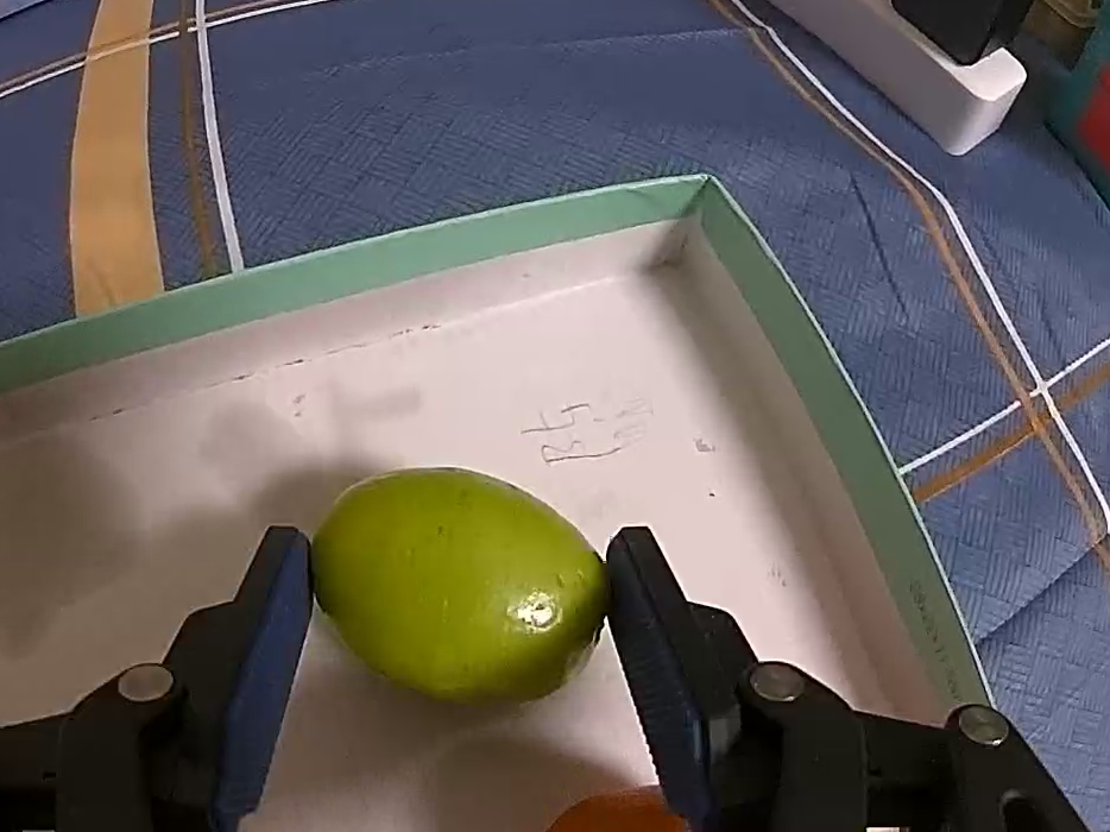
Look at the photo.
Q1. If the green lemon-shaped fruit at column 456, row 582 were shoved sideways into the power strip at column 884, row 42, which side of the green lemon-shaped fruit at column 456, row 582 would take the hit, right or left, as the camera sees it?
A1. Right

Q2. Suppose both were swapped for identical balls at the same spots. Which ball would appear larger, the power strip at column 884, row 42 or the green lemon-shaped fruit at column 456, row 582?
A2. The green lemon-shaped fruit

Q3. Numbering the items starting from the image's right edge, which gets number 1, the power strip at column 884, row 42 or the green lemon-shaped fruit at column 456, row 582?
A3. The power strip

